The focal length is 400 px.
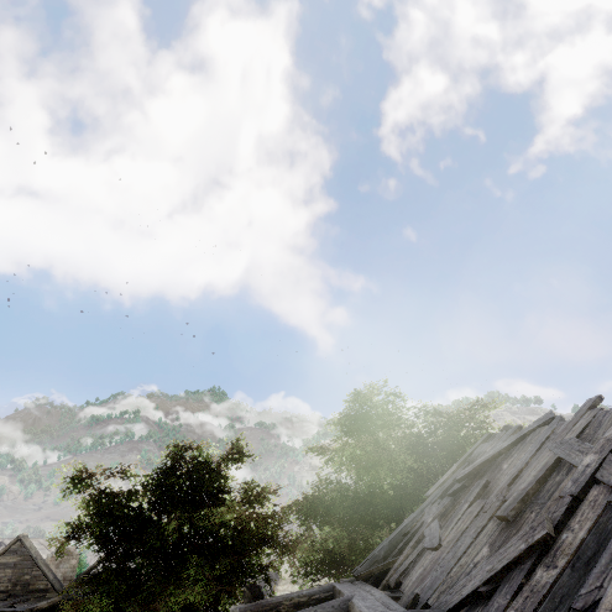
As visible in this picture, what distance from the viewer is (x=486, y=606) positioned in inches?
181

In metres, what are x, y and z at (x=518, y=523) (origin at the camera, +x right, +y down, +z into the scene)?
(3.01, 3.11, 5.55)

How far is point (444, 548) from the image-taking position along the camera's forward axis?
683 centimetres

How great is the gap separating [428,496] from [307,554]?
4.91 metres

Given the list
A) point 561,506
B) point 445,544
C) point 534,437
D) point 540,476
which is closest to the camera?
point 561,506

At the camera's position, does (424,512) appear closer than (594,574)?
No

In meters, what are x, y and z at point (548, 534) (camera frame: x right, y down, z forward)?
(2.76, 2.62, 4.45)

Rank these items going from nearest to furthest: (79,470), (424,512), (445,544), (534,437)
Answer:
(445,544) → (534,437) → (424,512) → (79,470)

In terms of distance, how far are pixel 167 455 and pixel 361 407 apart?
8.00 metres

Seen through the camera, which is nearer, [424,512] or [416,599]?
[416,599]

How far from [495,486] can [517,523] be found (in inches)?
73.1

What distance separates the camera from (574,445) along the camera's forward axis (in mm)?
5866

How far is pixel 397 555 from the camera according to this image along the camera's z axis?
8.60 metres

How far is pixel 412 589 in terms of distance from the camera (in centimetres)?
660

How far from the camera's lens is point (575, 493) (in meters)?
4.78

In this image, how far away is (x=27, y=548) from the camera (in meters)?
24.5

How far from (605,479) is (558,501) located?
2.63ft

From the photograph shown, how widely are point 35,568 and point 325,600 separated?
24.3 m

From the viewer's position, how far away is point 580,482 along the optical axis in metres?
4.90

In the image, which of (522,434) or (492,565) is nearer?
(492,565)

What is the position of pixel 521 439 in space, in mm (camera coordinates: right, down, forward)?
(4473, 2812, 8162)

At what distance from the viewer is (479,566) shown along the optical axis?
517 centimetres

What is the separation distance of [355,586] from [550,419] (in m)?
5.22
